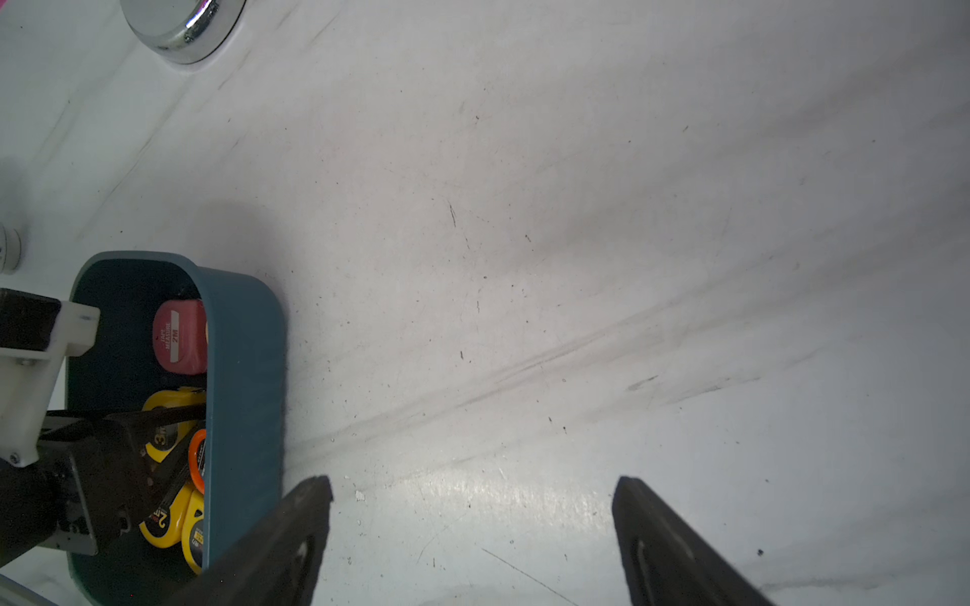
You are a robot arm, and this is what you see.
Compute the distance from the fingertips to the pink tape measure @ <178, 337>. Use centimetres. -> 30.5 cm.
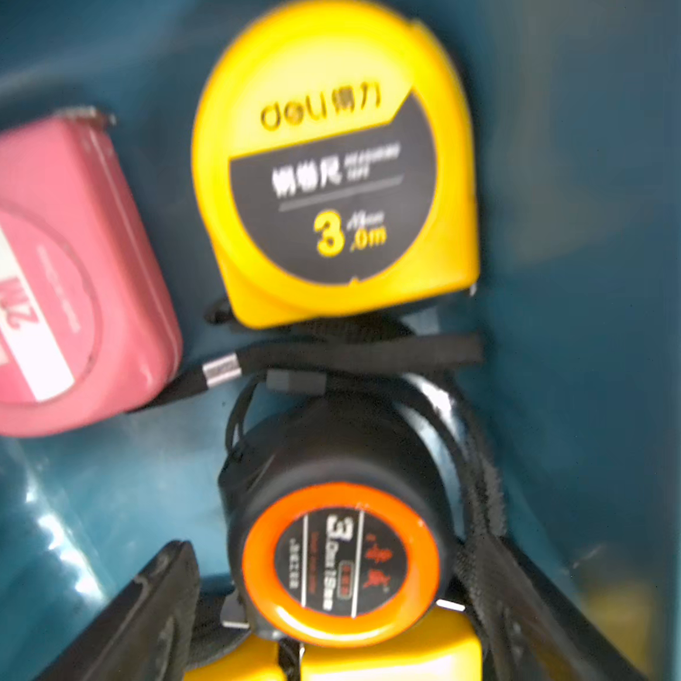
Compute the distance from the fingertips to the pink tape measure @ <14, 283>. Use centimetres. -> 8.6 cm.
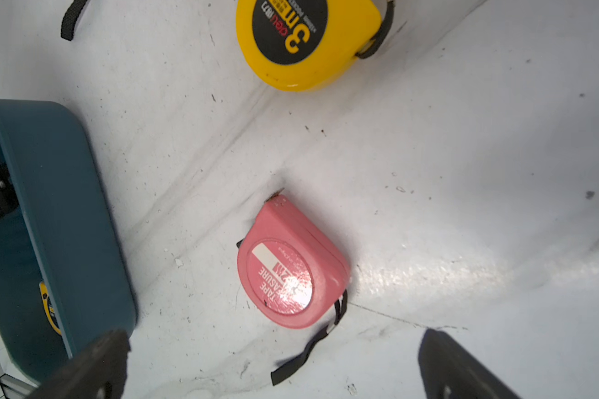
Compute the distance from the fingertips to the pink measure @ <291, 263>. Use centimetres. -> 7.0 cm.
